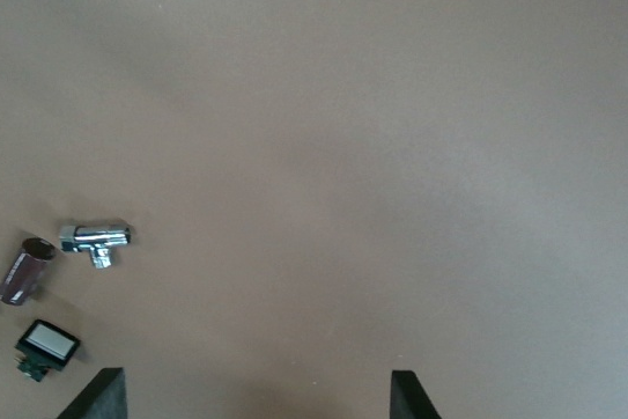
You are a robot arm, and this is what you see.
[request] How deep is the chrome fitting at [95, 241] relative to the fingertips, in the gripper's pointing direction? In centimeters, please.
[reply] 23.5 centimeters
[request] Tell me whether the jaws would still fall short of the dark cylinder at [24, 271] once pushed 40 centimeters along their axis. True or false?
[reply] false
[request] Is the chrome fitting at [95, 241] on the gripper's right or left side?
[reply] left
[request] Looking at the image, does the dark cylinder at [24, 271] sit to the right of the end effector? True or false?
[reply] false
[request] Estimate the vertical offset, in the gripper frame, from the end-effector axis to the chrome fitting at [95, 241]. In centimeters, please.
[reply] up 2.7 centimeters
